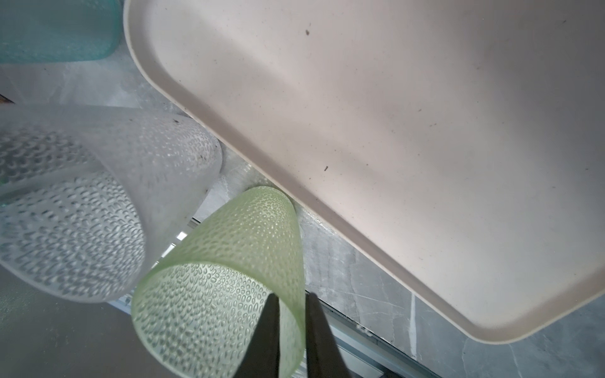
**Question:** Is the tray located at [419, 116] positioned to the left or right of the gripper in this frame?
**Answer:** Right

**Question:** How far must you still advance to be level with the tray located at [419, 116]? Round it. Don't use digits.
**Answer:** Eight centimetres

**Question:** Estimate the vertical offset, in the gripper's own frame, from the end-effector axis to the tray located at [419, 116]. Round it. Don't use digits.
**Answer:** Up by six centimetres

